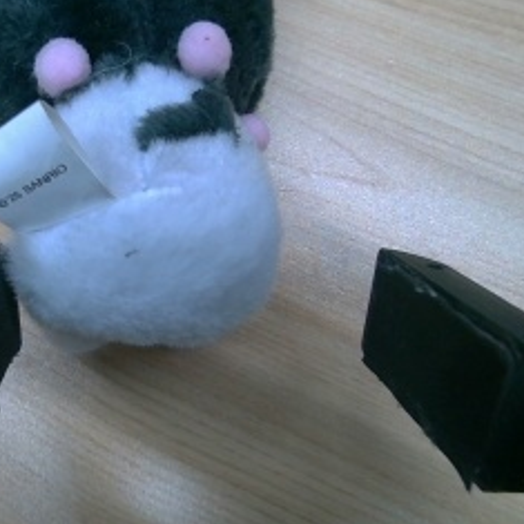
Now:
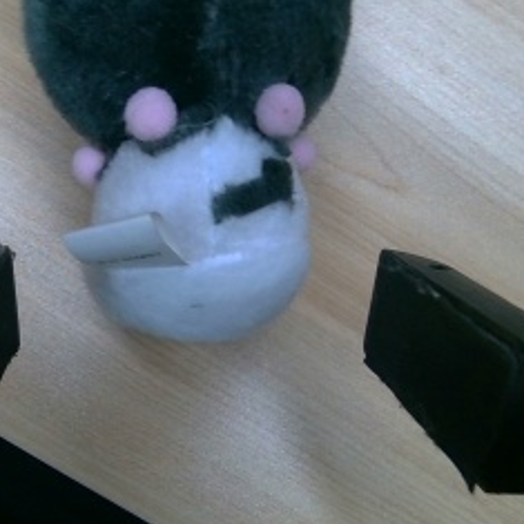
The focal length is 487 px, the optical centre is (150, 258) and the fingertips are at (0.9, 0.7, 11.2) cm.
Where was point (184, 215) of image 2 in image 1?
[102, 144]
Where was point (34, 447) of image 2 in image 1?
out of view
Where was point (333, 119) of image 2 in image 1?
[289, 124]
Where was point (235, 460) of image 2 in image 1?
out of view
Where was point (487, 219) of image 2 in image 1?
[491, 201]
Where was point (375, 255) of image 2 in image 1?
[375, 258]
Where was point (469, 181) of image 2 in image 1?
[454, 164]
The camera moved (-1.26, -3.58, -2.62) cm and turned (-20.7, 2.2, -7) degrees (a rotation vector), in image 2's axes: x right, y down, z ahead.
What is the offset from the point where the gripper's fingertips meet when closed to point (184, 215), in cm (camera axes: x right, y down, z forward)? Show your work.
Same point in image 1: (102, 144)
Lens distortion: small
With the camera's turn undone = (102, 144) rotated by (20.7, -2.2, 7) degrees = (102, -77)
Shift in y = -77 - 215 = -292 px
Pixels from centre = -77 - 258 = -335 px
Depth = (focal length * move down - pixels from centre * move ahead) / shift = (487 * (-3.58) - (-335) * (-2.62)) / (-292) = (-1743.46 - 877.7) / (-292) = -2621.16 / (-292) = 9.0 cm
Right of the camera = (x - centre x) * depth / focal length = (184 - 150) * 9.0 / 487 = 0.6 cm
Down from the camera = (y - centre y) * depth / focal length = (215 - 258) * 9.0 / 487 = -0.8 cm
Offset = (right, down, depth) - fingertips = (0.6, -0.8, 9.0) - (0.9, 0.7, 11.2) = (-0.3, -1.5, -2.2) cm
Would the fingertips close on that exact spot? no
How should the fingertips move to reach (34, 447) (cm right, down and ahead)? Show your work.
Same point in image 1: out of view, so can't triangulate
Depth by eye ~ 16.0 cm
Right of the camera = (x - centre x) * depth / focal length = (34 - 150) * 16.0 / 487 = -3.8 cm
Down from the camera = (y - centre y) * depth / focal length = (447 - 258) * 16.0 / 487 = 6.2 cm
Offset = (right, down, depth) - fingertips = (-3.8, 6.2, 16.0) - (0.9, 0.7, 11.2) = (-4.7, 5.5, 4.8) cm
Would the fingertips close on that exact spot? no
